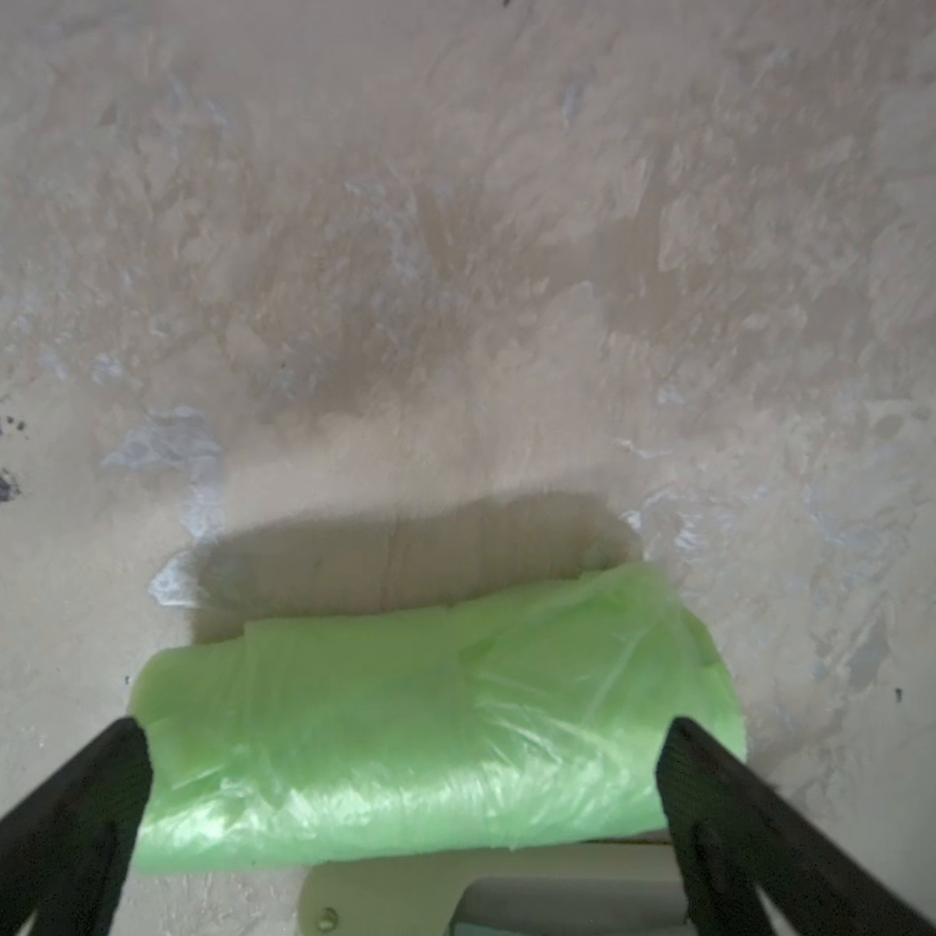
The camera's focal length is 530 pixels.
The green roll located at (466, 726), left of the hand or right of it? The answer is right.
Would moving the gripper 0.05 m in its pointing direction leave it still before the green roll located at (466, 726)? no
